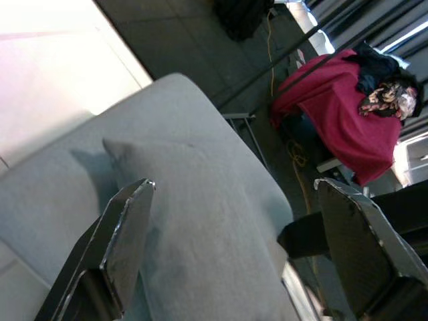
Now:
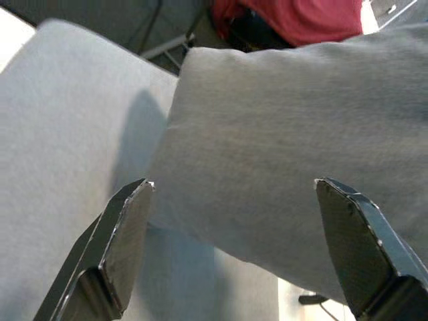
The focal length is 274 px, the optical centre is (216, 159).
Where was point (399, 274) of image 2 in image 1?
on the gripper
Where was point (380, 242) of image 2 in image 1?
on the gripper
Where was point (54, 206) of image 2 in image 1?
hidden
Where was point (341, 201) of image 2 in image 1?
on the gripper
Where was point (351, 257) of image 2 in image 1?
on the gripper
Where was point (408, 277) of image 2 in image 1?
on the gripper
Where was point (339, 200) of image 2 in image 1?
on the gripper
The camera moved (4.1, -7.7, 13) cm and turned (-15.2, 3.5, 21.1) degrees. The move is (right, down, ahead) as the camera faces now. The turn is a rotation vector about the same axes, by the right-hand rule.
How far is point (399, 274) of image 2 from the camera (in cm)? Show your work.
In image 1: it moves with the camera, so can't triangulate
Depth by eye ≈ 6.5 cm
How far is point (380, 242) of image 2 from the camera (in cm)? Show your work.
In image 1: it moves with the camera, so can't triangulate
Depth by eye ≈ 7.2 cm
